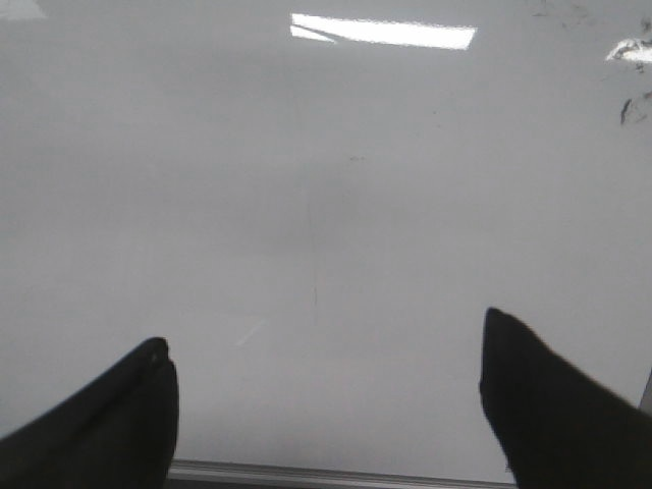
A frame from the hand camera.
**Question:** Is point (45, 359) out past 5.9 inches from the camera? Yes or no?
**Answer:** yes

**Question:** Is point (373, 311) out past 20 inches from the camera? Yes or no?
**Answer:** no

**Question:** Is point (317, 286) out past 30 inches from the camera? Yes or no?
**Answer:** no

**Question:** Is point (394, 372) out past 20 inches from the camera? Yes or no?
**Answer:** no

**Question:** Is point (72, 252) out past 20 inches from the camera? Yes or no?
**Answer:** no

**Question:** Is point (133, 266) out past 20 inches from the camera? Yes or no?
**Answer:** no

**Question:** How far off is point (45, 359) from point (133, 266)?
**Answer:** 4.1 inches

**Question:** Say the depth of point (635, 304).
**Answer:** 13.2 inches

